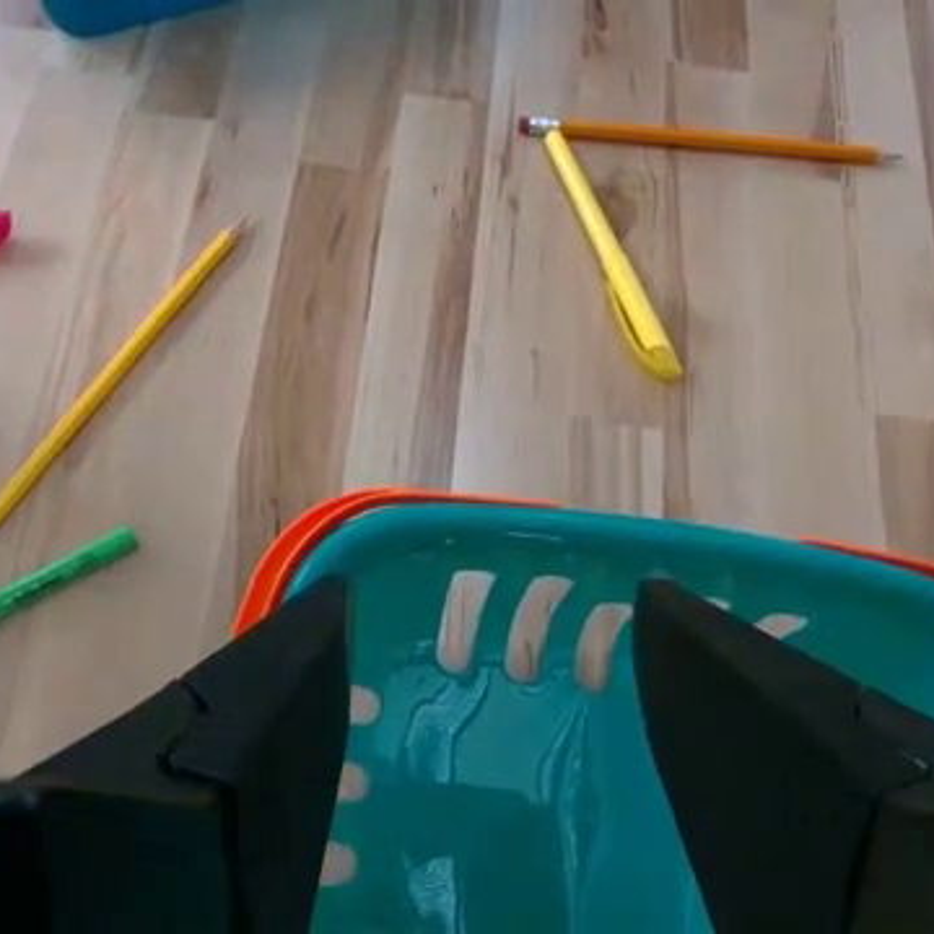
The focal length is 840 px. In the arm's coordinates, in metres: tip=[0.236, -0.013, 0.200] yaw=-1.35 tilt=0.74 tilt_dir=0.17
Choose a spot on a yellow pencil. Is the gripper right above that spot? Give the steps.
Yellow pencil: at (185, 286)
Spot straight below the gripper: (435, 748)
Error right in the image: about -0.110 m
Error up in the image: about 0.194 m
Image right, in the arm's axes = (cos(yaw), sin(yaw)) = (cos(-1.35), sin(-1.35)) = (0.219, -0.976)
Image up, in the arm's axes = (-sin(yaw), cos(yaw)) = (0.976, 0.219)
Move = error right * image right + error up * image up = -0.110 * (0.219, -0.976) + 0.194 * (0.976, 0.219) = (0.165, 0.150) m
New position = tip + move = (0.236, -0.013) + (0.165, 0.150) = (0.401, 0.137) m
Distance to move = sqrt(0.165^2 + 0.150^2) = 0.223 m
Lined up (within 0.02 m)? 0.223 >= 0.02, so no
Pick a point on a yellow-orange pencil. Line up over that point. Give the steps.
Yellow-orange pencil: at (717, 141)
Spot straight below the gripper: (435, 748)
Error right in the image: about 0.140 m
Error up in the image: about 0.285 m
Image right, in the arm's axes = (cos(yaw), sin(yaw)) = (cos(-1.35), sin(-1.35)) = (0.219, -0.976)
Image up, in the arm's axes = (-sin(yaw), cos(yaw)) = (0.976, 0.219)
Move = error right * image right + error up * image up = 0.140 * (0.219, -0.976) + 0.285 * (0.976, 0.219) = (0.309, -0.074) m
New position = tip + move = (0.236, -0.013) + (0.309, -0.074) = (0.545, -0.087) m
Distance to move = sqrt(0.309^2 + (-0.074)^2) = 0.318 m
Lined up before moving (within 0.02 m)? 0.318 >= 0.02, so no
